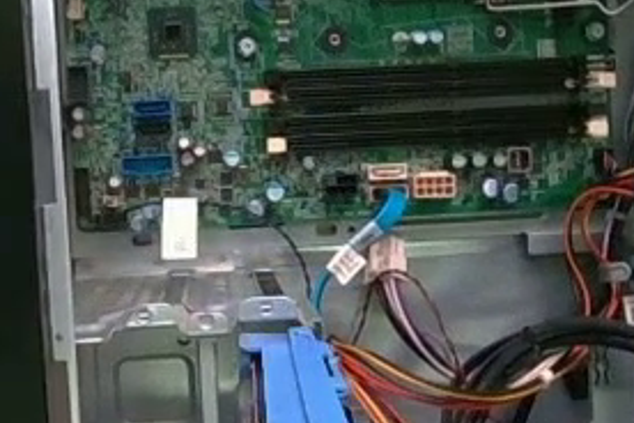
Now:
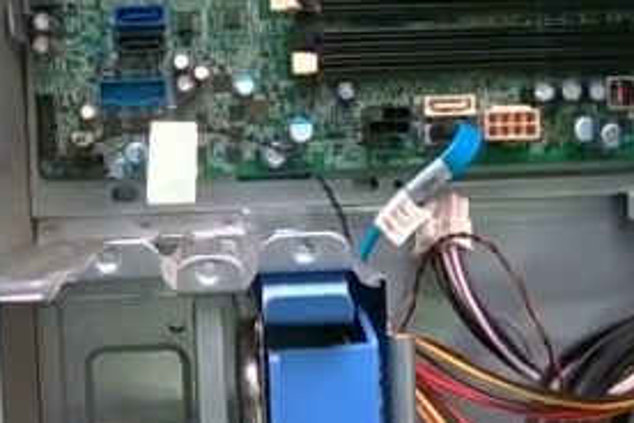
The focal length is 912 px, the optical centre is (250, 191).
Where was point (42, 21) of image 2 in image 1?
[78, 114]
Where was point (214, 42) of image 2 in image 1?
[209, 125]
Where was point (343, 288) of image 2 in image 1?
[294, 333]
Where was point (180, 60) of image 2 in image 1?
[183, 142]
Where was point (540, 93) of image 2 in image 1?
[456, 161]
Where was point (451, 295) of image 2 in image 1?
[390, 315]
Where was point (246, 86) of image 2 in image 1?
[234, 159]
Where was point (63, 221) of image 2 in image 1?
[95, 261]
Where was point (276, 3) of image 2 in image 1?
[255, 99]
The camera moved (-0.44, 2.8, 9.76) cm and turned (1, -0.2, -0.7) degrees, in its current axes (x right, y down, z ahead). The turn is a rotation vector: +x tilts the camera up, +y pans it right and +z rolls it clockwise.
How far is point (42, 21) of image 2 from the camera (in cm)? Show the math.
In image 1: (78, 114)
Lens distortion: small
Without the rotation = (78, 114) rotated by (-1, 0.2, 0.7) degrees = (82, 128)
Disparity in y = 128 − 21 = 107 px
Pixels from centre = 128 − 191 = -63 px
Depth = (focal length × move down − pixels from centre × move ahead) / disparity = (912 × 2.8 − (-63) × 9.76) / 107 = (2553.6 − (-614.88)) / 107 = 3168.48 / 107 = 29.6 cm
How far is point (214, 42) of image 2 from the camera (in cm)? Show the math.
In image 1: (209, 125)
Lens distortion: small
Without the rotation = (209, 125) rotated by (-1, 0.2, 0.7) degrees = (213, 141)
Disparity in y = 141 − 42 = 99 px
Pixels from centre = 141 − 191 = -50 px
Depth = (focal length × move down − pixels from centre × move ahead) / disparity = (912 × 2.8 − (-50) × 9.76) / 99 = (2553.6 − (-488)) / 99 = 3041.6 / 99 = 30.7 cm
